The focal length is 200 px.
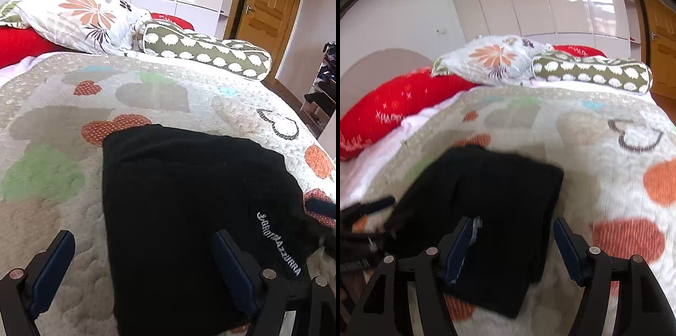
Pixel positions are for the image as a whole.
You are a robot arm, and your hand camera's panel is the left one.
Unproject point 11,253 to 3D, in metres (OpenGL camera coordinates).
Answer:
(-0.127, -0.070, -0.120)

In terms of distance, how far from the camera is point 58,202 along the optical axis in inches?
6.47

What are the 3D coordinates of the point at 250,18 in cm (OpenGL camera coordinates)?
(112.3, 189.3, -190.5)

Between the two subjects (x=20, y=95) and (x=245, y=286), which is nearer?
(x=245, y=286)

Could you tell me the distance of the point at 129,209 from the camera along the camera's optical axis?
12.9 cm

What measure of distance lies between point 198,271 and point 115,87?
312mm

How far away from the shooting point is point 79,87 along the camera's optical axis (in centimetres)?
30.6

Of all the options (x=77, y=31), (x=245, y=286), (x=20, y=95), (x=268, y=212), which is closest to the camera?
(x=245, y=286)

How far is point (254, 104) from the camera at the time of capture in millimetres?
409

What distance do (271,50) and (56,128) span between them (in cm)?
311.0

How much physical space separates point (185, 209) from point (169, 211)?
0.011 meters

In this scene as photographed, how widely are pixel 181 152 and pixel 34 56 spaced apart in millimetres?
567

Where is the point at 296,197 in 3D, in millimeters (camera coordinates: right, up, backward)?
(127, -27, -168)

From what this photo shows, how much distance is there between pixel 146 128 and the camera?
0.636 ft

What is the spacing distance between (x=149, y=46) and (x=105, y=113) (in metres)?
0.334

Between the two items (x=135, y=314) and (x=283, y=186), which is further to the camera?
(x=283, y=186)

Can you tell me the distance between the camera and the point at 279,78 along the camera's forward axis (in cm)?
256.3

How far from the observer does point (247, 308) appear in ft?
0.206

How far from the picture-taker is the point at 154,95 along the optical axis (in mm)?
329

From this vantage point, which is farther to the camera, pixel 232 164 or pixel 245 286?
pixel 232 164

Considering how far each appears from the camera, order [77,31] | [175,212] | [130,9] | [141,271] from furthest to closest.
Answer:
[130,9]
[77,31]
[175,212]
[141,271]

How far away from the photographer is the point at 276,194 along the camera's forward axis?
16.7 cm

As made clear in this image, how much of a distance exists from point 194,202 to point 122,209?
50 millimetres
